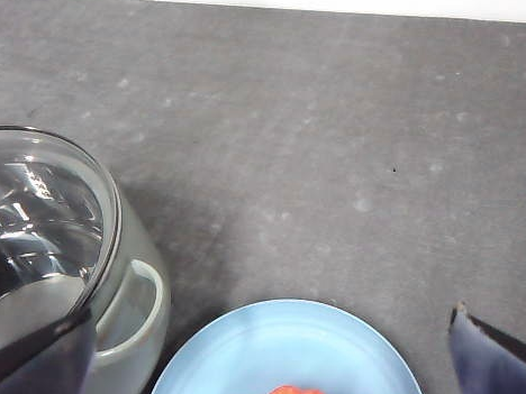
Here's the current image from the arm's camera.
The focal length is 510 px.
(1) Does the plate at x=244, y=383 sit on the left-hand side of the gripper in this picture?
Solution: yes
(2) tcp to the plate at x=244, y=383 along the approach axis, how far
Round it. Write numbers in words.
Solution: twenty-one centimetres
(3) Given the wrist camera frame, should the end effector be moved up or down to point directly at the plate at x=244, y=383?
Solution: down
